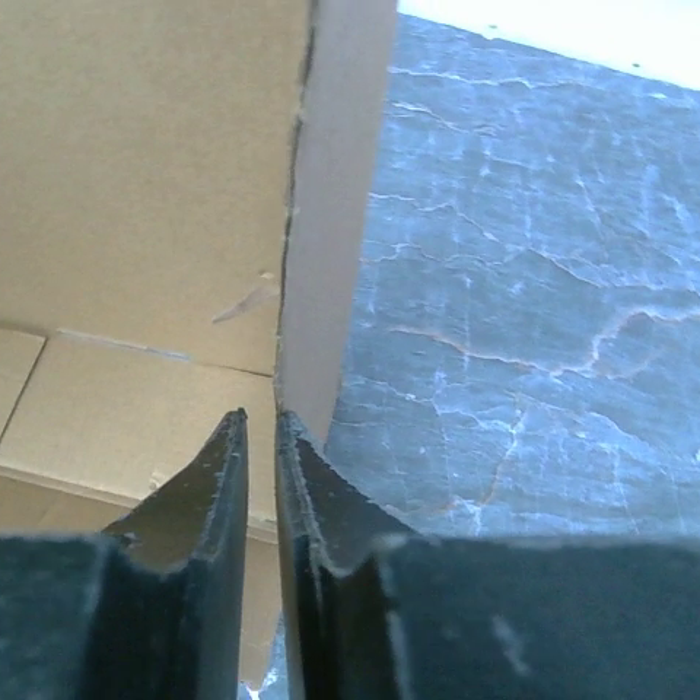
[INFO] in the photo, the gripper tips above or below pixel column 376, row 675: above
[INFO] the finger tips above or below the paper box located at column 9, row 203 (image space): below
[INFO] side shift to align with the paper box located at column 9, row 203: 8 cm to the left
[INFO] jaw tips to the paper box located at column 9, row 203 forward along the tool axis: 8 cm
